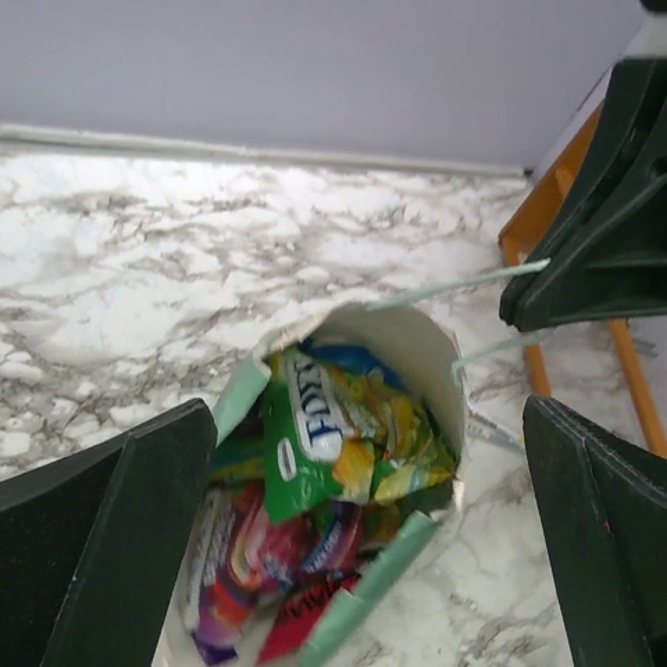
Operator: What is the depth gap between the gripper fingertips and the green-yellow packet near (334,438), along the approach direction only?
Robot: 7.7 cm.
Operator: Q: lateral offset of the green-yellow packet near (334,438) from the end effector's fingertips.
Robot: 2.7 cm to the left.
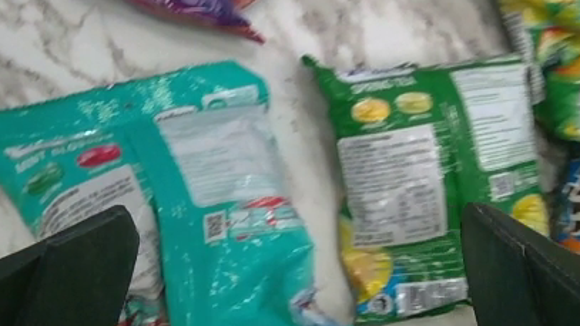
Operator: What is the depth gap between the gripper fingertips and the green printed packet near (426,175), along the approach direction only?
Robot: 8.6 cm.
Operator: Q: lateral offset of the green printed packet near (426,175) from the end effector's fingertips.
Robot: 5.9 cm to the right.
